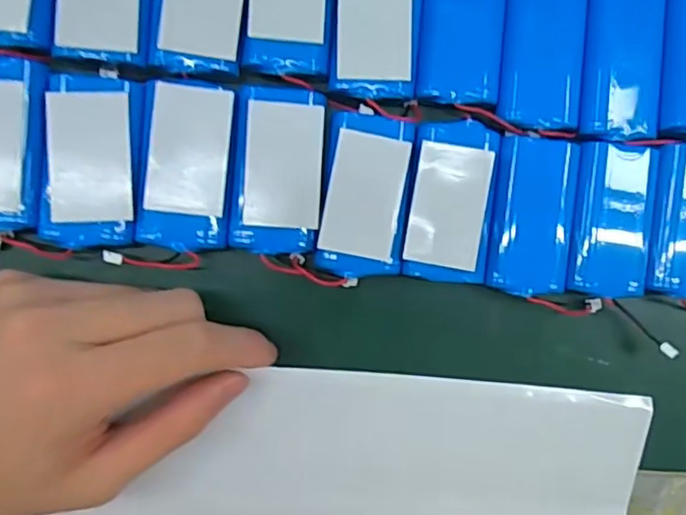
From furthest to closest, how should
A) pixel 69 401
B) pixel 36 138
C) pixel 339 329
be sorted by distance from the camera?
pixel 339 329 > pixel 36 138 > pixel 69 401

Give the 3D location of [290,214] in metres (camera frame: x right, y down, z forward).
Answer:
(-0.021, -0.018, 0.266)

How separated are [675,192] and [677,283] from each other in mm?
41

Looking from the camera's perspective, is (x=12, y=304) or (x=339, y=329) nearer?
(x=12, y=304)

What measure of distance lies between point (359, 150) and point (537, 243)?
0.289ft

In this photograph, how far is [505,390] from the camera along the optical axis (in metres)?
0.300

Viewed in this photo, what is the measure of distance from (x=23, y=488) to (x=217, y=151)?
0.140 meters

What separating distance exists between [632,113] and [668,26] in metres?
0.043

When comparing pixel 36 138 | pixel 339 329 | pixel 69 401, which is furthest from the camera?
pixel 339 329

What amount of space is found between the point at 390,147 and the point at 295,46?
0.186ft

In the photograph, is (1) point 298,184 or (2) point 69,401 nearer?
(2) point 69,401

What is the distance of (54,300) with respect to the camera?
22.9 centimetres

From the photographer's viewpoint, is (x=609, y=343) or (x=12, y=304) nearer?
(x=12, y=304)

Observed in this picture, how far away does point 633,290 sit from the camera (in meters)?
0.277

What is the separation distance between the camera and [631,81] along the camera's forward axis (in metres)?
0.272

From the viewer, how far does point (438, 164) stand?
0.264 meters

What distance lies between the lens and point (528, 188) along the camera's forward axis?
10.80 inches

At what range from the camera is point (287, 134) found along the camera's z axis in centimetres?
26.2

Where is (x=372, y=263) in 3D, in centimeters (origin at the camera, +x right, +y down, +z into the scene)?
(1.3, 0.3, 27.1)

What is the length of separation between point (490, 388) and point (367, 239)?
98 mm

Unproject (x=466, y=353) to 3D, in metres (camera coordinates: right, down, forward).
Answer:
(0.058, 0.044, 0.293)

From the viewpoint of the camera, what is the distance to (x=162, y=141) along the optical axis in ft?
0.853

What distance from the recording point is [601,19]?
0.890 ft
